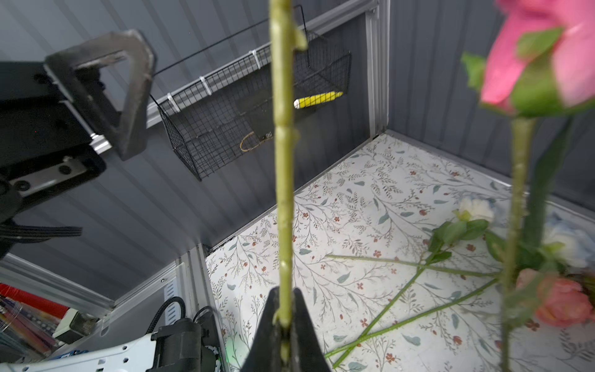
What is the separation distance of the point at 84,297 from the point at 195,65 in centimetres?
61.6

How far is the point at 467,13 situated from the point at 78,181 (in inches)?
26.16

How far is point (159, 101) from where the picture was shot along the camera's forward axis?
0.42 m

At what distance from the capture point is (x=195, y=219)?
0.61 metres

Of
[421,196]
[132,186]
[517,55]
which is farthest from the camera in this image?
[421,196]

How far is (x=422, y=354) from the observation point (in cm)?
33.9

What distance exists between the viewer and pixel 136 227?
21.19 inches

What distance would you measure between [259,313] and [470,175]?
1.962 feet

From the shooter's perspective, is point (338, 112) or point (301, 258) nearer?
point (301, 258)

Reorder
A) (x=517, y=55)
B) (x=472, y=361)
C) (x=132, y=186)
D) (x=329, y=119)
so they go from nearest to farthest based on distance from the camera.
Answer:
1. (x=517, y=55)
2. (x=472, y=361)
3. (x=132, y=186)
4. (x=329, y=119)

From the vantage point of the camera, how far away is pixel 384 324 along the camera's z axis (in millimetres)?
380

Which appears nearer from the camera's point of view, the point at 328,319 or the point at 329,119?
the point at 328,319

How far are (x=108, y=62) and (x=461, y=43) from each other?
633mm

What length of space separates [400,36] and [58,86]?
0.70 metres

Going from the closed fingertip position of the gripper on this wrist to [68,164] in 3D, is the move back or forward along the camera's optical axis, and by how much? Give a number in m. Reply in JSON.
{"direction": "forward", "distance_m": 0.037}

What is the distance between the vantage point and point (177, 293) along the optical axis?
0.56m

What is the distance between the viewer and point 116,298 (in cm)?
60.9

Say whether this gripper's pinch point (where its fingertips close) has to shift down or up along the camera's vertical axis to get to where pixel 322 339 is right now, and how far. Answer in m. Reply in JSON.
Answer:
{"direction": "down", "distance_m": 0.230}

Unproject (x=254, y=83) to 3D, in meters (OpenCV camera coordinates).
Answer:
(-0.075, -0.218, 0.497)

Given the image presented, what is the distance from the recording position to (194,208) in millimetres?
591

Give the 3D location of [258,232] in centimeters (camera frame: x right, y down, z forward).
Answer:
(-8.1, 14.1, 61.2)

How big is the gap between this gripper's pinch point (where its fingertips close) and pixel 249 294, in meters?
0.46

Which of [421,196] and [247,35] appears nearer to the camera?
[247,35]

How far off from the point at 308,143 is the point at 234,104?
0.890 ft

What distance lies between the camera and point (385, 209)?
21.06 inches

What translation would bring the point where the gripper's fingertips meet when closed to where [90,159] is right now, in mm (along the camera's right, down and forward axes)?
(-132, -64, 48)

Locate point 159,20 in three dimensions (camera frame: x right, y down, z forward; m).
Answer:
(-0.231, -0.274, 0.378)
